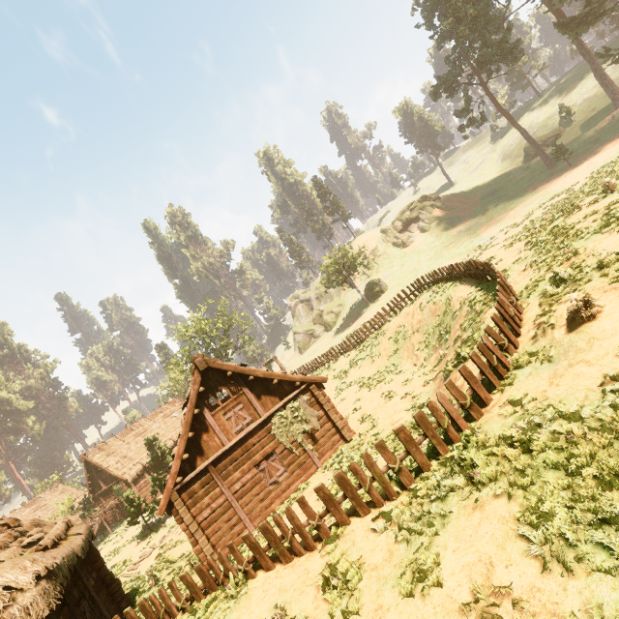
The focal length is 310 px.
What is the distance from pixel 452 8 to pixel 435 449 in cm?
5265

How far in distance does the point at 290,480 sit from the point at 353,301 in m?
42.5

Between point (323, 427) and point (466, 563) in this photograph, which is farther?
point (323, 427)

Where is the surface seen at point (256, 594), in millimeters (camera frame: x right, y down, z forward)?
(-1295, 6996, 7602)

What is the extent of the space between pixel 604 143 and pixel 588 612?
4711 centimetres

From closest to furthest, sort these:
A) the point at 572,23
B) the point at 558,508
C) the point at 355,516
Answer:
1. the point at 558,508
2. the point at 355,516
3. the point at 572,23

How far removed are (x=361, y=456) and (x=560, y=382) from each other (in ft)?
28.3

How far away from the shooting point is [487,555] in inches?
189

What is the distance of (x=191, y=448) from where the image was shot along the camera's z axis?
14227 millimetres

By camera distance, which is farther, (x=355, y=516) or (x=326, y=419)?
(x=326, y=419)

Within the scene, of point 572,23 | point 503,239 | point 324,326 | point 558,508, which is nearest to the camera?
point 558,508

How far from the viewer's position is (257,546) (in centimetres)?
820

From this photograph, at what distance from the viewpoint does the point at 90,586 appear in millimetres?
11062

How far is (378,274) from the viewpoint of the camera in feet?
185

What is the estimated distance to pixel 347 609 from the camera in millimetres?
5590

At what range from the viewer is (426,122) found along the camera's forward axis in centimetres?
7600

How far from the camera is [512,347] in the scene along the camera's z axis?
920cm

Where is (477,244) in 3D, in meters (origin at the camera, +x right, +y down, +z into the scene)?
(19.26, -7.49, 35.53)

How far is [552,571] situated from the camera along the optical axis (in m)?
4.15

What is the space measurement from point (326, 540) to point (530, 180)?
51.9 metres

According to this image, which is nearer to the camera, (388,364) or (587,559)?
(587,559)

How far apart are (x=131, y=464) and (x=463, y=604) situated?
3610 centimetres

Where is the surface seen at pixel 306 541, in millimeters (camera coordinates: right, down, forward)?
(-87, 5929, 7922)
